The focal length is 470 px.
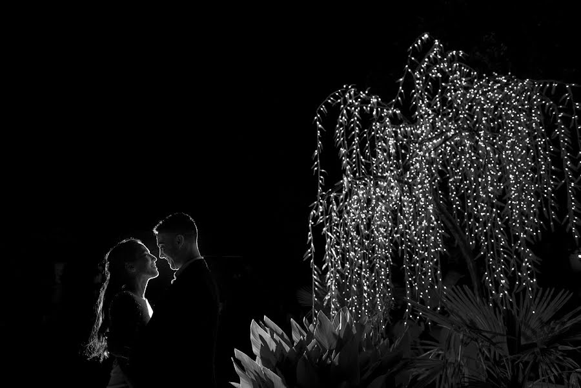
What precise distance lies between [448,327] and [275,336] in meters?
0.81

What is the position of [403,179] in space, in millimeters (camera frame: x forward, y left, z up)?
(2955, -704, 91)

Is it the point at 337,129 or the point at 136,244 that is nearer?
the point at 136,244

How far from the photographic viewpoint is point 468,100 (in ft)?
9.96

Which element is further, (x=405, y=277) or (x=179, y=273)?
(x=405, y=277)

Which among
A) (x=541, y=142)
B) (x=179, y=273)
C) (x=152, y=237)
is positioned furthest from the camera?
(x=152, y=237)

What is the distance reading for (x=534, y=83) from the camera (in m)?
2.74

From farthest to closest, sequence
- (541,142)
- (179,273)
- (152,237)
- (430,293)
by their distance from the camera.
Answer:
(152,237)
(430,293)
(541,142)
(179,273)

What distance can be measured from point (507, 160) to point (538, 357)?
1.13 m

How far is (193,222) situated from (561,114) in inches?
81.7

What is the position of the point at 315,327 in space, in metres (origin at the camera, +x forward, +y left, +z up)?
(2.38, -0.13, -0.67)

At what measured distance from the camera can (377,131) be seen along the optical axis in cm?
307

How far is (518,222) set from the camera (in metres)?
2.61

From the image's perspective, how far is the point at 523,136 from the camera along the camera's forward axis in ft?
8.83

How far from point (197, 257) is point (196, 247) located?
8cm

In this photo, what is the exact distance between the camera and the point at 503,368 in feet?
7.82

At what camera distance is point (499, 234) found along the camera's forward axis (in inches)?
104

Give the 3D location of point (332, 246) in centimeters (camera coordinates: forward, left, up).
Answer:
(316, -28, -35)

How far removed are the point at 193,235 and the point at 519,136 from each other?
192 cm

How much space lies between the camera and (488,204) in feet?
8.87

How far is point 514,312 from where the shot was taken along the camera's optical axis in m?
2.12

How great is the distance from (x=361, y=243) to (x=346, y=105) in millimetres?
953

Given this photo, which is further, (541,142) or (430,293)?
(430,293)
